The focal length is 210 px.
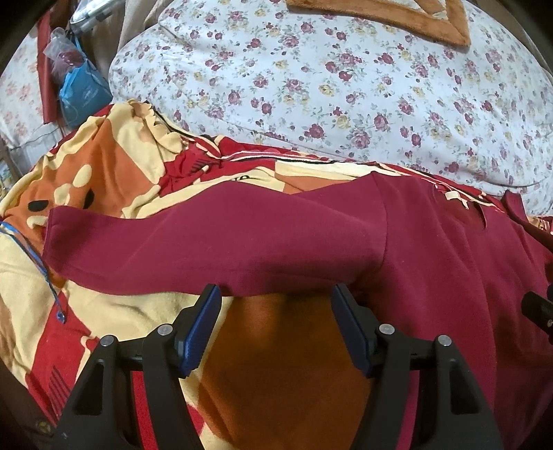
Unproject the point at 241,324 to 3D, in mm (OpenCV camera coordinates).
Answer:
(-24, 62, 133)

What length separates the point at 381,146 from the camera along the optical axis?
0.996 ft

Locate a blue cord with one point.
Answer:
(60,316)

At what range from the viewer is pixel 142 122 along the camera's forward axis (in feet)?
1.038

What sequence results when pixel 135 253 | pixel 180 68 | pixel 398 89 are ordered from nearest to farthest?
1. pixel 135 253
2. pixel 398 89
3. pixel 180 68

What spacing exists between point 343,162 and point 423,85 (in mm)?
241

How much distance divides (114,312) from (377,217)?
0.832 feet

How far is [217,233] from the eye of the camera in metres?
0.161

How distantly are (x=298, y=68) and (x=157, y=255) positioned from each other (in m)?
0.372

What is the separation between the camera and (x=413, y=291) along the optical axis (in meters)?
0.119

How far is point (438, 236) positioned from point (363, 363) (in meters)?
0.160

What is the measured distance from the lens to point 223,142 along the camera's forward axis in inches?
14.06

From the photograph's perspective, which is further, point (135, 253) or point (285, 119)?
point (285, 119)

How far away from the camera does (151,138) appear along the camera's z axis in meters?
0.315

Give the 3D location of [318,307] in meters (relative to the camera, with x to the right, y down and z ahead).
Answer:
(0.029, 0.052, 0.140)

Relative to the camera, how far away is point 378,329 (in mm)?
72

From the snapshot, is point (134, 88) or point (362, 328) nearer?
point (362, 328)

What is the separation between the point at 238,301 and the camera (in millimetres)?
146
